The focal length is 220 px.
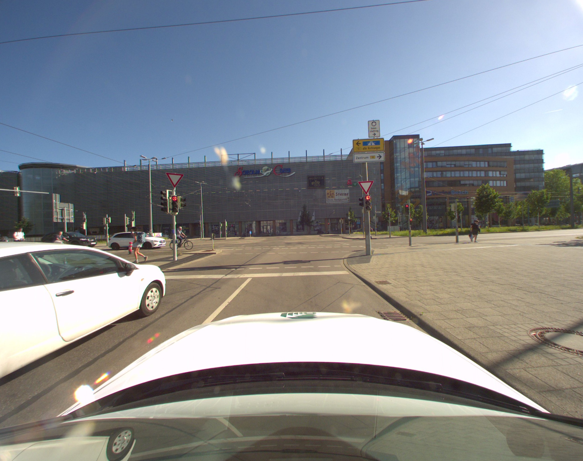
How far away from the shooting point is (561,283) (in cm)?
470

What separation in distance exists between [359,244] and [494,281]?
1439cm

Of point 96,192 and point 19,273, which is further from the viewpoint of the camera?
point 96,192

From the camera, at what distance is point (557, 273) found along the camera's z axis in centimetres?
549

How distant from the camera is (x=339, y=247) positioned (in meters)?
17.3

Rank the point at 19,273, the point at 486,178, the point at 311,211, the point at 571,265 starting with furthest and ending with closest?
1. the point at 486,178
2. the point at 311,211
3. the point at 571,265
4. the point at 19,273

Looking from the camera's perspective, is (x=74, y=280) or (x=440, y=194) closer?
(x=74, y=280)

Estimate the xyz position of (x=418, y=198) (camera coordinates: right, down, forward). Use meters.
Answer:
(37.74, -9.31, 67.22)

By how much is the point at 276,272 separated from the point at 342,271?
2376mm

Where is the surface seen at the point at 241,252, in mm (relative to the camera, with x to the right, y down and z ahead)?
(-3531, 1521, 14178)

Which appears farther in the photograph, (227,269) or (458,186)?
(458,186)

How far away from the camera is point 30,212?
2760 inches

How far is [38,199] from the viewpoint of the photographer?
70.1 meters

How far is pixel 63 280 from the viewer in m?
2.58

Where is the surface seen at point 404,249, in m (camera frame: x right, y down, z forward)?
(6.95, 1.25, 13.89)

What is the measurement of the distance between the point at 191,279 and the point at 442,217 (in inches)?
3210

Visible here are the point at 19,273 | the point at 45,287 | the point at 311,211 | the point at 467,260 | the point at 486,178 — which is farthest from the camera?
the point at 486,178

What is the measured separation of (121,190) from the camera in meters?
69.3

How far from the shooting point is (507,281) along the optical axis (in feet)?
16.6

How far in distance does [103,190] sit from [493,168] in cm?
12819

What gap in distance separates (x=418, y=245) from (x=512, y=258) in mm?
8229

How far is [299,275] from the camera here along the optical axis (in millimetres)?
7235

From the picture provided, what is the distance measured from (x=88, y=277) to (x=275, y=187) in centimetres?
6540
